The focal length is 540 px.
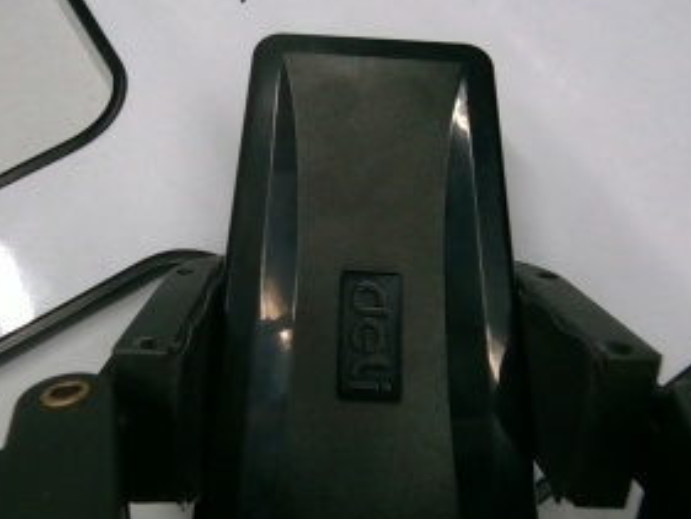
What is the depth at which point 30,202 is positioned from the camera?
0.12 meters

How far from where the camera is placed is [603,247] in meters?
0.13

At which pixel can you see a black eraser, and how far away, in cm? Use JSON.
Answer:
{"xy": [362, 293], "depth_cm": 7.9}

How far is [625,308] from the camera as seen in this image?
121mm

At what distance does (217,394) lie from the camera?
0.08 meters

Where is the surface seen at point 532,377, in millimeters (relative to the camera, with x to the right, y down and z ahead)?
(26, 17, 78)

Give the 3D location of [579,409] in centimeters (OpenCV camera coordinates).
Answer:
(2.8, 1.8, 6.7)

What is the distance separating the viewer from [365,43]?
9.5cm

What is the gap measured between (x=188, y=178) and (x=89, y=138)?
1.10 inches

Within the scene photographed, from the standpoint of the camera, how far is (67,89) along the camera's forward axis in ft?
0.45

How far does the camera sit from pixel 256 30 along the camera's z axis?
0.477 ft

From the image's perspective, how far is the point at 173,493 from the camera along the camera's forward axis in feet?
0.21

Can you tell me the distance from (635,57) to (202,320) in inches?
5.42

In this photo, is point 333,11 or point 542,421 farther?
point 333,11

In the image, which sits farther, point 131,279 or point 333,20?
point 333,20

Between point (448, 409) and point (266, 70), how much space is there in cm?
6.3

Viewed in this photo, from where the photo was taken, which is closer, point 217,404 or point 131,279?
point 217,404

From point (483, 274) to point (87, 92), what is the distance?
116 millimetres
